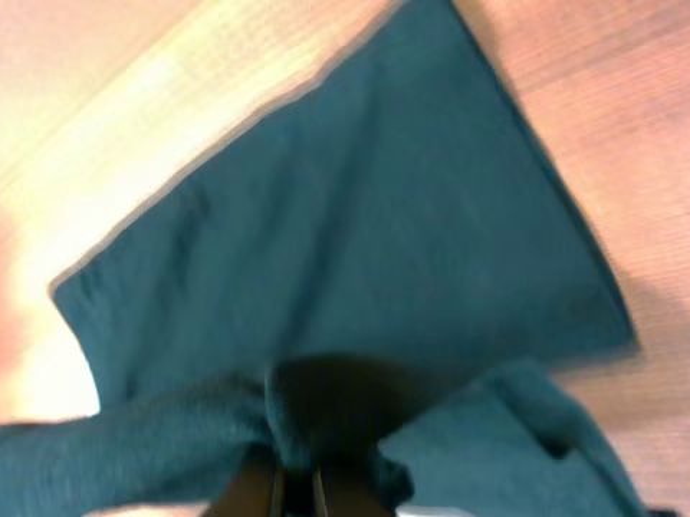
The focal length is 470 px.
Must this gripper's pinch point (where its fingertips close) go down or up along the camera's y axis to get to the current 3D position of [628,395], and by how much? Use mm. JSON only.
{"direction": "down", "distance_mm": 39}

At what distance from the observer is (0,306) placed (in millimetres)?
628

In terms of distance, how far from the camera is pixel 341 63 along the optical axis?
1.186 ft

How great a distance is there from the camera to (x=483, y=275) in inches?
11.80

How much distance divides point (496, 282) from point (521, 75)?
129 millimetres

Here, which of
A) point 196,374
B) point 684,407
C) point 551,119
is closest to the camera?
point 684,407

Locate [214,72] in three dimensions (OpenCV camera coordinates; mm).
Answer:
(-123, -176, 431)

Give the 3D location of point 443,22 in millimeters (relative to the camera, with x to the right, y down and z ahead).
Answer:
(66, -161, 322)

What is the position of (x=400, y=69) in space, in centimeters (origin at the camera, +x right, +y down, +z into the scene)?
(3.9, -13.5, 33.6)

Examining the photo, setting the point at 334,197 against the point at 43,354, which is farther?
the point at 43,354

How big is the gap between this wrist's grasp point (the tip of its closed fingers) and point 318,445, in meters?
0.02

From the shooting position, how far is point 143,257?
0.47 meters

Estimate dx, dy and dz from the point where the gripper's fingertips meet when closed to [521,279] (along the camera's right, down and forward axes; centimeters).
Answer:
(11.3, -2.2, 19.4)

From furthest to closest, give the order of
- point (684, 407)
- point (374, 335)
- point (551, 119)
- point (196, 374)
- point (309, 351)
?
point (196, 374) > point (309, 351) > point (374, 335) > point (551, 119) > point (684, 407)

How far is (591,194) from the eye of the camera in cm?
27.4

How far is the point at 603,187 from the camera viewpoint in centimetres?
27.2

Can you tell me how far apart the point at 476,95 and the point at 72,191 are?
48.3cm

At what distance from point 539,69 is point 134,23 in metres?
0.38

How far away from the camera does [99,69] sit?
483 millimetres

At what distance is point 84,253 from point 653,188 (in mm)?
543

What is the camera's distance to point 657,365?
25.5 cm

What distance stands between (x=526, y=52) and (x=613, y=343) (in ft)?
0.59

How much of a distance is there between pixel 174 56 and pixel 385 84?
0.25 m

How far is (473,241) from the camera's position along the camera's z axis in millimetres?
304

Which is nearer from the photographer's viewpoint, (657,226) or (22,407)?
(657,226)

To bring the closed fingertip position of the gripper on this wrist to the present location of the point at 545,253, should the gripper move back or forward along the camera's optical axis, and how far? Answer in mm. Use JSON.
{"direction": "forward", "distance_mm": 188}

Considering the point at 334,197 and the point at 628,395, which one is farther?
the point at 334,197
